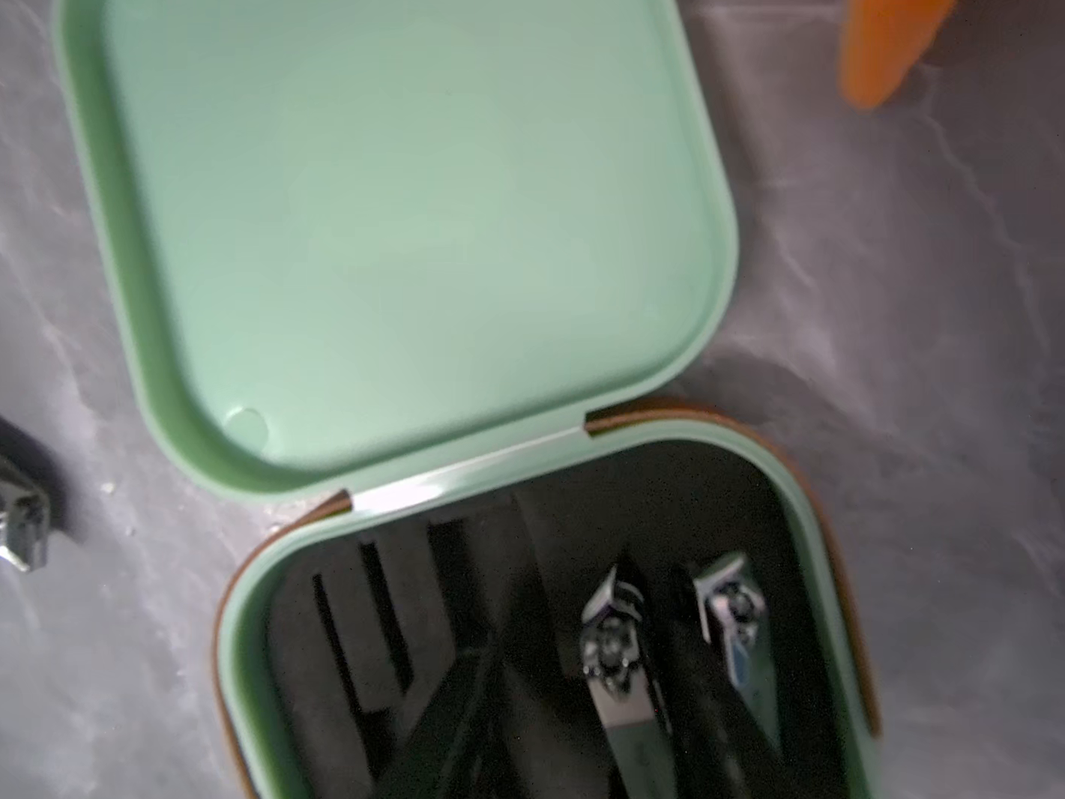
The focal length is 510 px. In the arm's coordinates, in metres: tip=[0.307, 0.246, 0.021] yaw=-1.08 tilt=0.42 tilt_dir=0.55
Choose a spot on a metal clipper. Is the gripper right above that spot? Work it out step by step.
Metal clipper: pixel (623, 674)
Spot straight below the gripper: (561, 646)
Offset right in the image ≈ 0.011 m
Offset up in the image ≈ -0.001 m
Image right, in the arm's axes = (cos(yaw), sin(yaw)) = (cos(-1.08), sin(-1.08)) = (0.471, -0.882)
Image up, in the arm's axes = (-sin(yaw), cos(yaw)) = (0.882, 0.471)
Move = offset right × image right + offset up × image up = 0.011 × (0.471, -0.882) + (-0.001) × (0.882, 0.471) = (0.004, -0.010) m
Target = tip + move = (0.307, 0.246) + (0.004, -0.010) = (0.311, 0.236) m
Distance to move = √(0.004² + (-0.010)²) = 0.011 m
Lined up (within 0.02 m)? 0.011 < 0.02, so yes
